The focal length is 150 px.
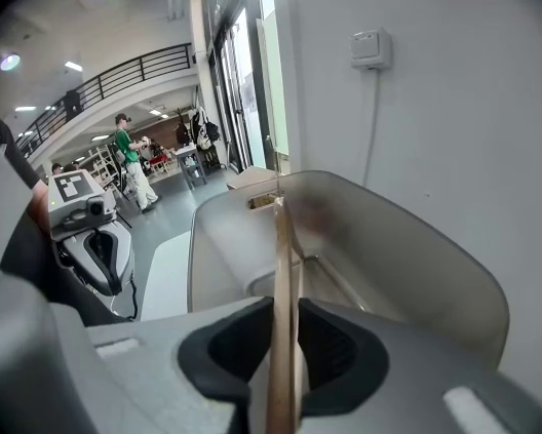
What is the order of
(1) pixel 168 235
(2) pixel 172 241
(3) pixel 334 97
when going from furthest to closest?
(1) pixel 168 235 > (2) pixel 172 241 > (3) pixel 334 97

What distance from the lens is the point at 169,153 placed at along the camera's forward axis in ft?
14.333

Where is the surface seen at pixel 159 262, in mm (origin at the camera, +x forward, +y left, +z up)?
(485, 401, -157)

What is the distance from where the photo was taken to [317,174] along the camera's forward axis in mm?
299

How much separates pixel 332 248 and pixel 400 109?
36.0cm

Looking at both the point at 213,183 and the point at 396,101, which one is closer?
the point at 396,101

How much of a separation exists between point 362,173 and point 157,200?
153.38 inches

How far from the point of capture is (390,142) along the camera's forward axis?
27.5 centimetres

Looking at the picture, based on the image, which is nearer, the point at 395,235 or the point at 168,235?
the point at 395,235

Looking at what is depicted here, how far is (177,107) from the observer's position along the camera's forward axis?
3.783m

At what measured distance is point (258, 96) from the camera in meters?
1.280

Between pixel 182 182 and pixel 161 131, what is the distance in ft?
6.903

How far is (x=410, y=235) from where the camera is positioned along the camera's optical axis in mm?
157

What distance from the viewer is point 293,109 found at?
20.21 inches

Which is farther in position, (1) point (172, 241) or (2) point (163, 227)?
(2) point (163, 227)

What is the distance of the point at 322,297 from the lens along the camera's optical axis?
329mm

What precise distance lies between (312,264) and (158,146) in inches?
225.45

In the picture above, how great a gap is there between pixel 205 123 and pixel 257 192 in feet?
12.240

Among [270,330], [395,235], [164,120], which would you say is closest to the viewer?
[270,330]

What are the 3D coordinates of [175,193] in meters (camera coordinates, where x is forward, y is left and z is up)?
(3.169, 2.124, 0.525)

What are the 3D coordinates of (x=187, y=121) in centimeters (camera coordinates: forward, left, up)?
(375.1, 238.5, 266.7)

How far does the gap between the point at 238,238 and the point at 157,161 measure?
5.653 metres

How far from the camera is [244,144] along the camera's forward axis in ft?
7.382
